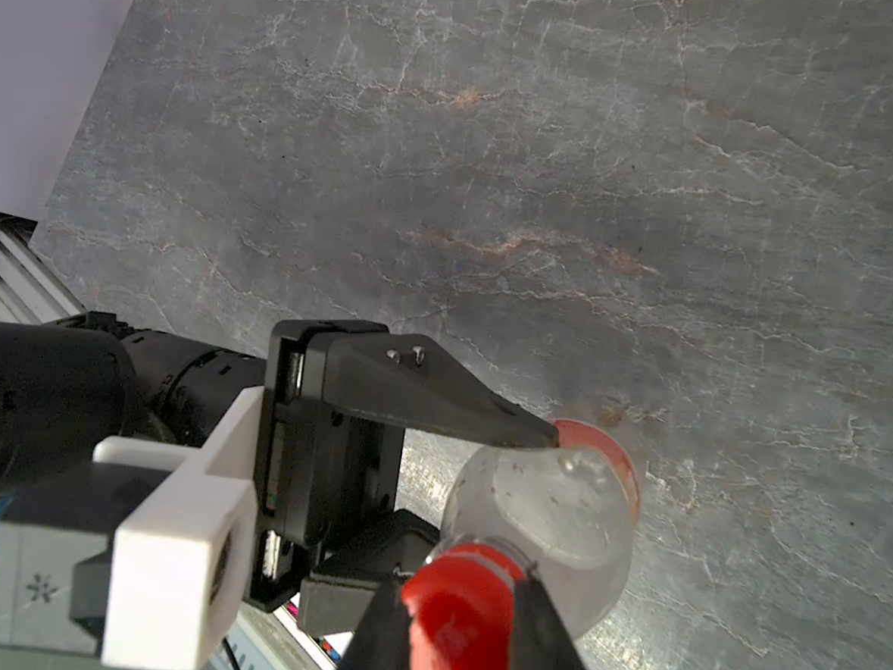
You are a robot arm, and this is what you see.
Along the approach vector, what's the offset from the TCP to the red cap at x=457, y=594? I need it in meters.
approximately 0.008 meters
